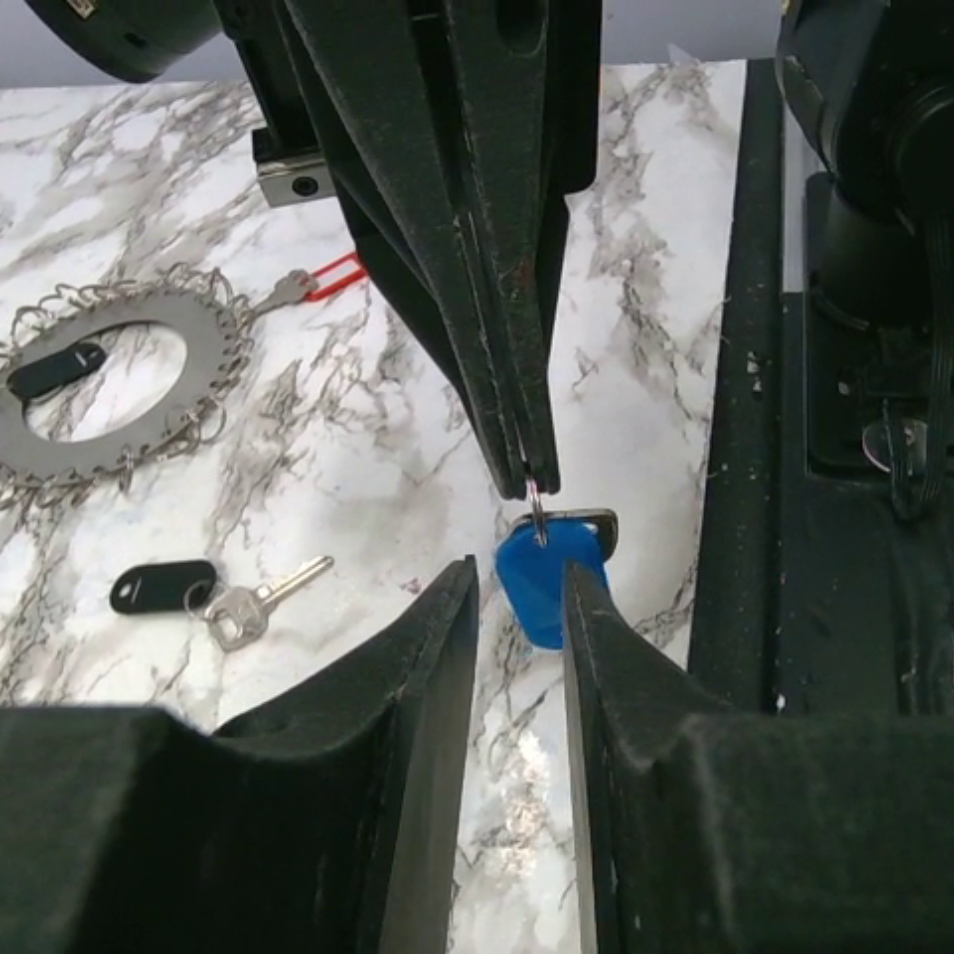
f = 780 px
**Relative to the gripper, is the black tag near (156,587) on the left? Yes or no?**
Yes

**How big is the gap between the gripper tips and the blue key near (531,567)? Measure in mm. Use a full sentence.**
Measured from the fingertips, the blue key near (531,567) is 9 millimeters away.

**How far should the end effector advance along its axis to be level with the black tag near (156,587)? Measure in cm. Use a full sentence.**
Along the gripper's pointing direction, the black tag near (156,587) lies ahead of the fingertips by 9 centimeters.

